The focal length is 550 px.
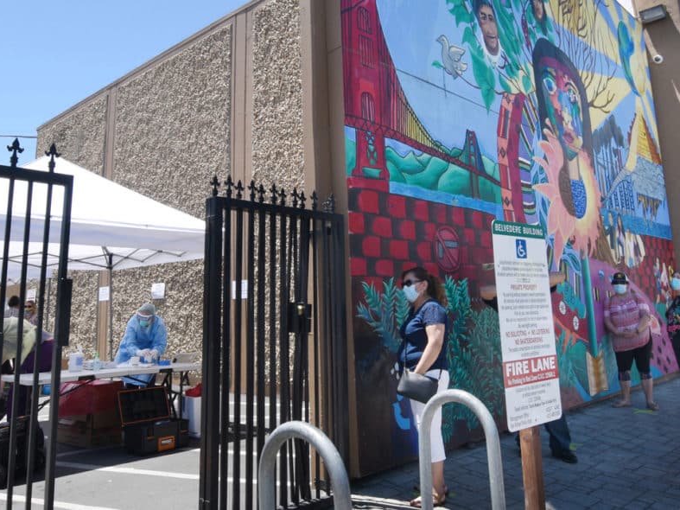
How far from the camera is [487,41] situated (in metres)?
7.24

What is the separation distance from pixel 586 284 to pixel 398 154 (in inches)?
178

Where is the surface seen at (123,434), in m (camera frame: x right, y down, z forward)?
(-2.35, 1.95, 5.88)

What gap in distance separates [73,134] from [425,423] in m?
11.1

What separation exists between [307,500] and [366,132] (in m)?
3.25

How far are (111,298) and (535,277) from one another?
7.99 meters

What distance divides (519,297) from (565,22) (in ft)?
25.9

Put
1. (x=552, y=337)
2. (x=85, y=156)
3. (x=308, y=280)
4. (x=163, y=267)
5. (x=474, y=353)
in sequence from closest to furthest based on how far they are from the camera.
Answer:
(x=552, y=337) → (x=308, y=280) → (x=474, y=353) → (x=163, y=267) → (x=85, y=156)

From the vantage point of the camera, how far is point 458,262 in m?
6.07

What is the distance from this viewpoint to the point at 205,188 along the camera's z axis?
8.55 meters

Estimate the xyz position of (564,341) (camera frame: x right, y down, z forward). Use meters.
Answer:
(3.07, 1.18, 7.62)

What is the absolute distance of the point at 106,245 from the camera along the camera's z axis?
5.67 m

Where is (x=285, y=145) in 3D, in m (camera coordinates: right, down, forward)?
(-0.66, -1.33, 6.62)

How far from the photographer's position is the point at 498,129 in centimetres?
716

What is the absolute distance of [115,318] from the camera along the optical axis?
9635 mm

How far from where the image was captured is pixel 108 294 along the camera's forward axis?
375 inches

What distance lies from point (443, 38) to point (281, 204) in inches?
140

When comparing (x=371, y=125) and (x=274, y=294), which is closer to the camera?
(x=274, y=294)

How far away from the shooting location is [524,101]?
7.79 meters

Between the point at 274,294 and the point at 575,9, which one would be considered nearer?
the point at 274,294

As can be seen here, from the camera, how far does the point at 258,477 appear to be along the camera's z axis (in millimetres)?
2405

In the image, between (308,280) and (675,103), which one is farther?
(675,103)

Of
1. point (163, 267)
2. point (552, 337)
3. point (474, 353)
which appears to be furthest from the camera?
point (163, 267)
